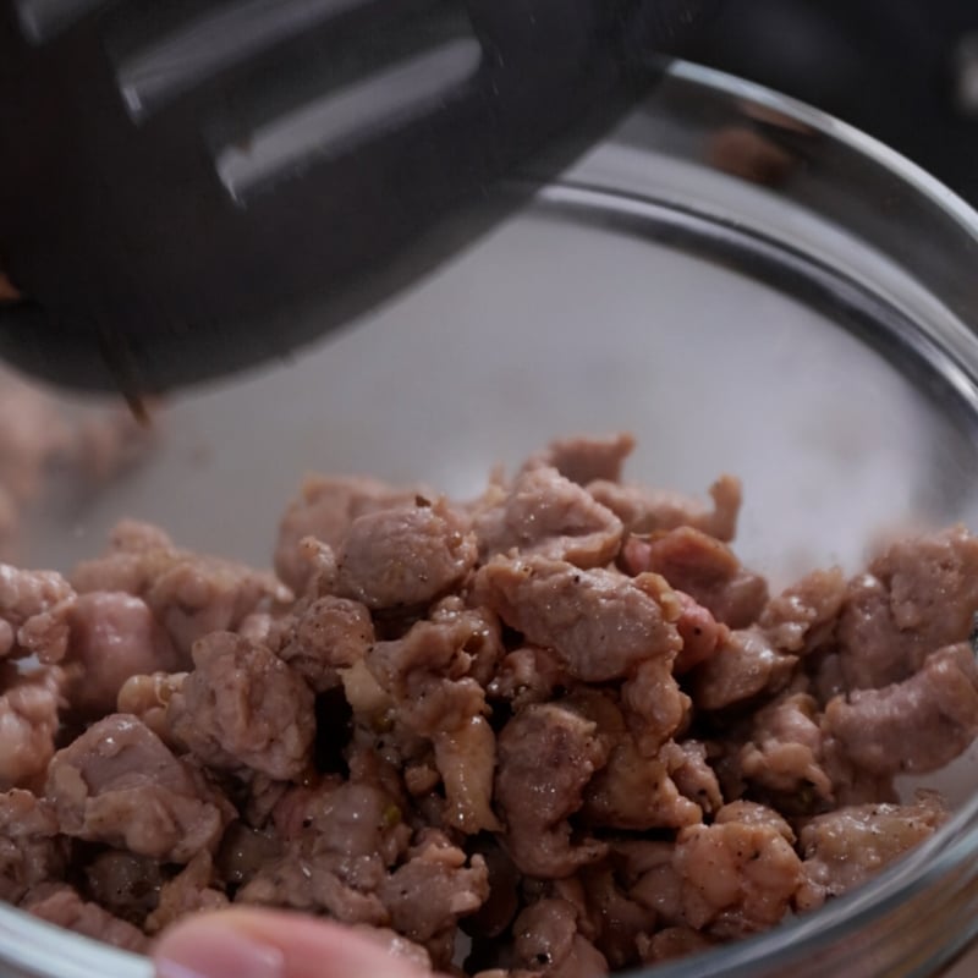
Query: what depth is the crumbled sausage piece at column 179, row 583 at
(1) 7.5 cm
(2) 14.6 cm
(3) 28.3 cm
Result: 3
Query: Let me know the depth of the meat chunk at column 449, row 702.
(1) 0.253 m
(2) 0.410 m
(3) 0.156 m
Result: 1
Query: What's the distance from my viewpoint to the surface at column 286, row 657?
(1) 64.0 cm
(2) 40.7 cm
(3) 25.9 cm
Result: 3
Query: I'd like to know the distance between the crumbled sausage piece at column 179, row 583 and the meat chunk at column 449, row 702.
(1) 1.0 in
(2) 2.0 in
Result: 2
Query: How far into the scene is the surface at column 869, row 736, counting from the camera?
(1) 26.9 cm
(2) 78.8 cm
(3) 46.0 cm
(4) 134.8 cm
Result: 1
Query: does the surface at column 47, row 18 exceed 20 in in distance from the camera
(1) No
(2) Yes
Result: 1
